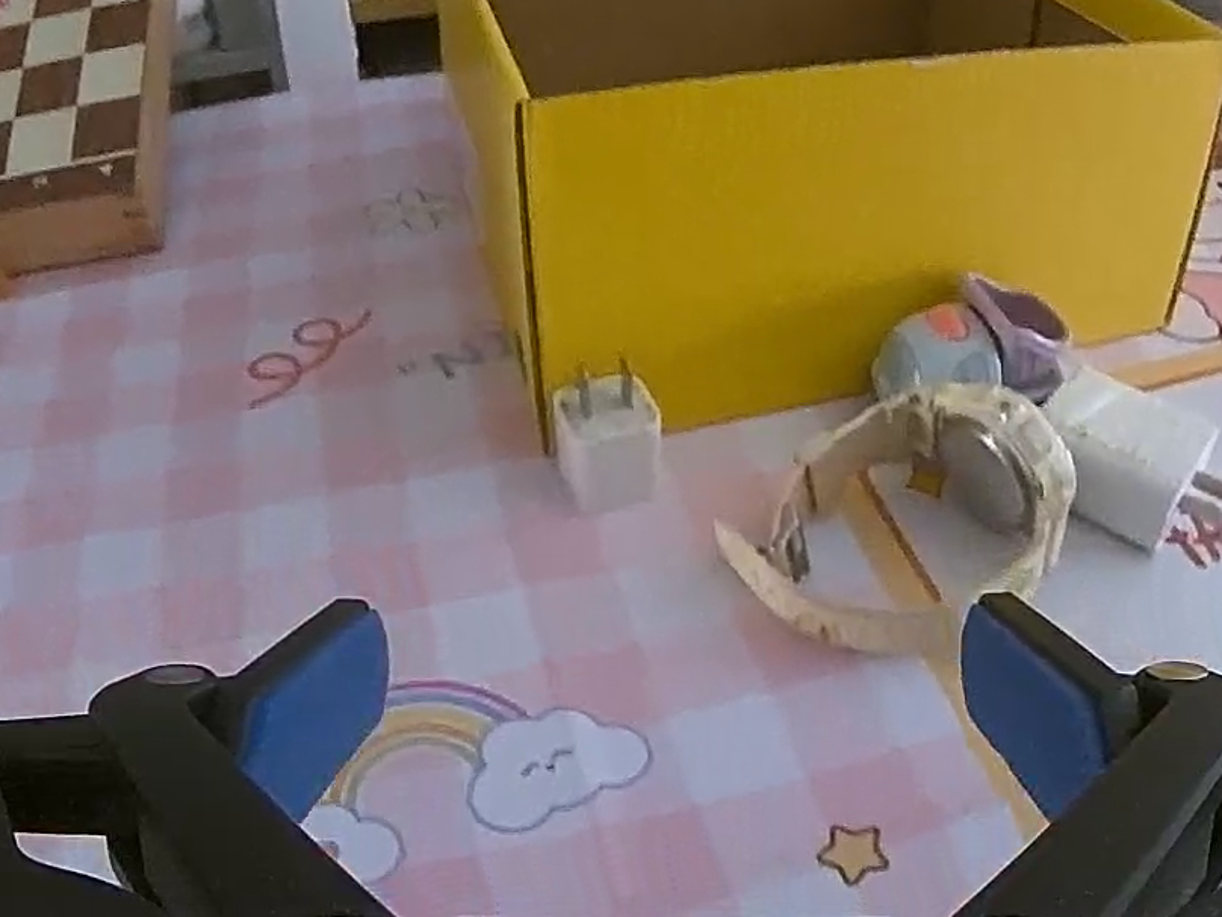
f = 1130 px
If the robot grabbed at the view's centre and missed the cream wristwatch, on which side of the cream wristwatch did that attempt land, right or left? left
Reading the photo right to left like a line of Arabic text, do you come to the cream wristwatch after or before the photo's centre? before
